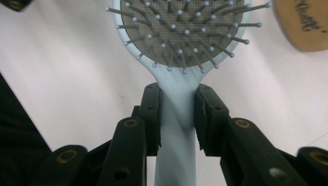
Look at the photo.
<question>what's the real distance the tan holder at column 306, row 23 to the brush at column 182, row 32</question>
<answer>The real-world distance between the tan holder at column 306, row 23 and the brush at column 182, row 32 is approximately 134 mm.</answer>
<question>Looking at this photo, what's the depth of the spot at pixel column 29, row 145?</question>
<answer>The camera sees the spot at pixel column 29, row 145 at a depth of 232 mm.</answer>
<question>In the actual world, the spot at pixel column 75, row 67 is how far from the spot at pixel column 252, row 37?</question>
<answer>The actual distance between the spot at pixel column 75, row 67 and the spot at pixel column 252, row 37 is close to 192 mm.</answer>
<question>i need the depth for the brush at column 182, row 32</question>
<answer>The camera depth at the brush at column 182, row 32 is 84 mm.</answer>
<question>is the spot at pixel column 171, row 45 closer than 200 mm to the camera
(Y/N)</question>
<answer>Y</answer>
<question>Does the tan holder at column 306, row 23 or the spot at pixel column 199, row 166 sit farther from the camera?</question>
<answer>Seen from the camera, of the tan holder at column 306, row 23 and the spot at pixel column 199, row 166 the further one is the spot at pixel column 199, row 166.</answer>
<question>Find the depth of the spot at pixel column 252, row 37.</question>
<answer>In this image, the depth of the spot at pixel column 252, row 37 is roughly 181 mm.</answer>
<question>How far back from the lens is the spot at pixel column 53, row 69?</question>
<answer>Relative to the camera, the spot at pixel column 53, row 69 sits at a depth of 176 mm.</answer>
